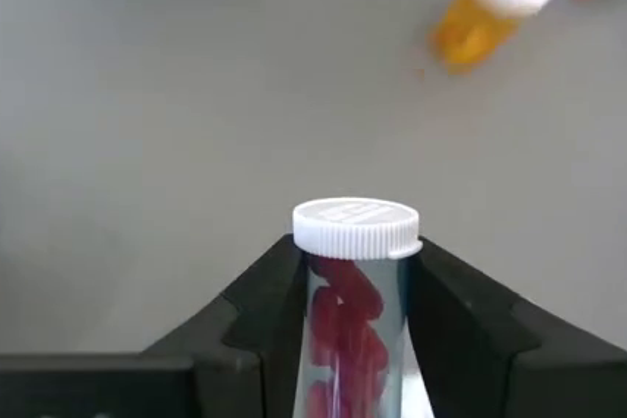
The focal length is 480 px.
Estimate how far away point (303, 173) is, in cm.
27.3
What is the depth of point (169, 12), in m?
0.293
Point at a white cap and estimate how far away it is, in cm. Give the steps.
Pixel: (354, 228)
Edge pixels: (292, 228), (419, 228)
Apparent span = 419 - 292 = 127 px
True span ≈ 2.6 cm
Distance = focal length * true span / apparent span = 480 * 2.6 / 127 = 9.8 cm
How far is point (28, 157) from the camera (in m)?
0.236
